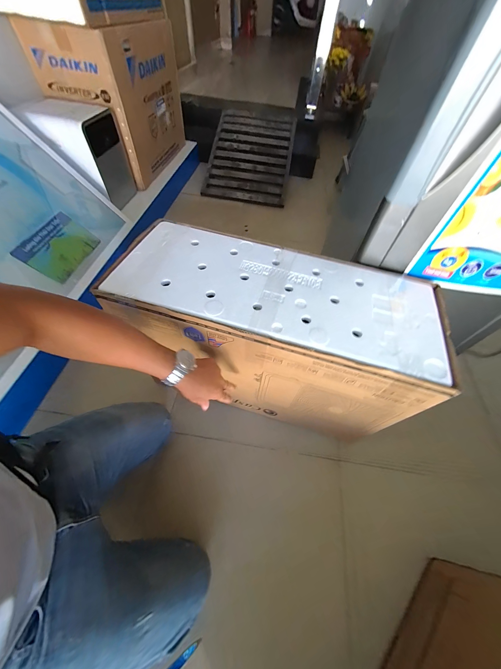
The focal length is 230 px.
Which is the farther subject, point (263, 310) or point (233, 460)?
point (233, 460)

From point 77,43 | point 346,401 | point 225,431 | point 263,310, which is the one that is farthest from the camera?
point 77,43

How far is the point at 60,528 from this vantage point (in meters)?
0.434

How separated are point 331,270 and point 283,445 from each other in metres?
0.597

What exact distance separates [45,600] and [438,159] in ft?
3.250

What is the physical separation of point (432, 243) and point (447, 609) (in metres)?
0.823

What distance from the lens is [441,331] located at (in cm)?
49.0

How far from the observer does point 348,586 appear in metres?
0.652

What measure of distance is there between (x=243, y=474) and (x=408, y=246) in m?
0.845

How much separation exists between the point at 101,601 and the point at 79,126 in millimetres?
1568

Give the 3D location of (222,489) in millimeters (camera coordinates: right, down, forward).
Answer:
(-89, 521, 790)

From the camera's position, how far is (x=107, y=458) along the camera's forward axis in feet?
1.832

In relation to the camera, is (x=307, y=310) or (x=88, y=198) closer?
(x=307, y=310)

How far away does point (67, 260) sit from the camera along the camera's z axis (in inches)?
38.22

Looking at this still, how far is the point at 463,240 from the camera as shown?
500 mm

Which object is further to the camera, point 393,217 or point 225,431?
point 225,431

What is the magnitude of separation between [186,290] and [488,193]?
2.033ft

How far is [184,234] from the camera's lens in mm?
633

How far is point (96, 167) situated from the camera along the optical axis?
115.4 cm

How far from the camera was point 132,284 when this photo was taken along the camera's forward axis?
529 mm

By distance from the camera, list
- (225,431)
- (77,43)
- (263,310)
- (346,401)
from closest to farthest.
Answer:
(263,310) < (346,401) < (225,431) < (77,43)

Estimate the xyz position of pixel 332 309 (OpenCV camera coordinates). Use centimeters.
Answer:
(18.2, -5.3, 51.0)

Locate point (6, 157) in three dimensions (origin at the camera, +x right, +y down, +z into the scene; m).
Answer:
(-0.893, -0.647, 0.894)
